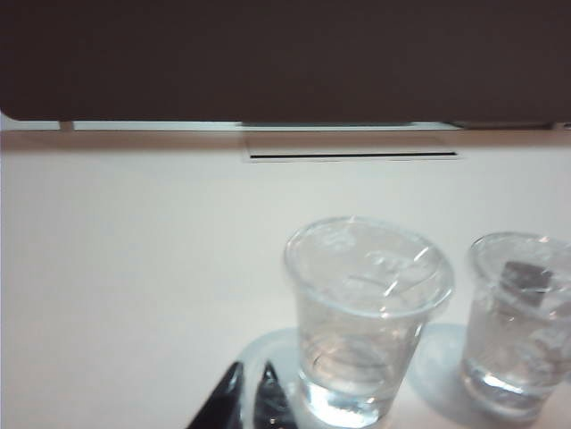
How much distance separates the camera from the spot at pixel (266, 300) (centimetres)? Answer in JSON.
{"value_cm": 38.3}
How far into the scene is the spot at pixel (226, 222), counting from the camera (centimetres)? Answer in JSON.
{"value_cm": 49.9}
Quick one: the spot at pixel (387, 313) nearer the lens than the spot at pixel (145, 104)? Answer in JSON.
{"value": true}
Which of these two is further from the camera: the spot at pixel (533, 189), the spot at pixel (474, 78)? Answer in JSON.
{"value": "spot at pixel (474, 78)"}
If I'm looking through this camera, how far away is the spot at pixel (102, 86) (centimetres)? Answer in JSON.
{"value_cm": 70.9}
